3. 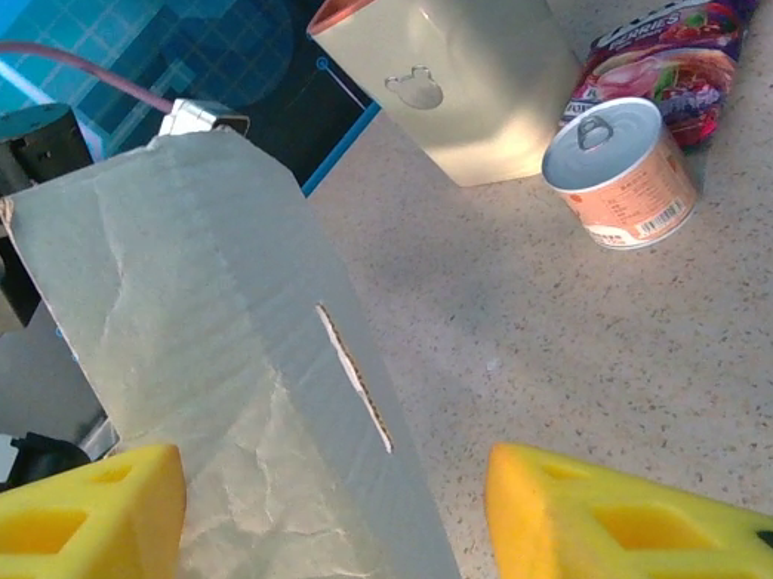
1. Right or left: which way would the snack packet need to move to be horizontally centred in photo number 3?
left
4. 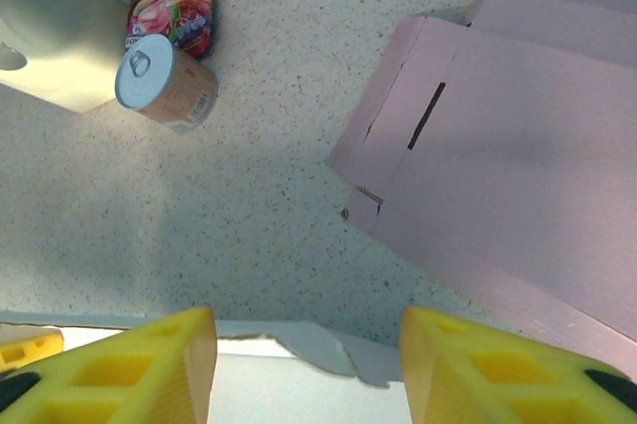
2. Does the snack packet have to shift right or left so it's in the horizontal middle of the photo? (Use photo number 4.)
right
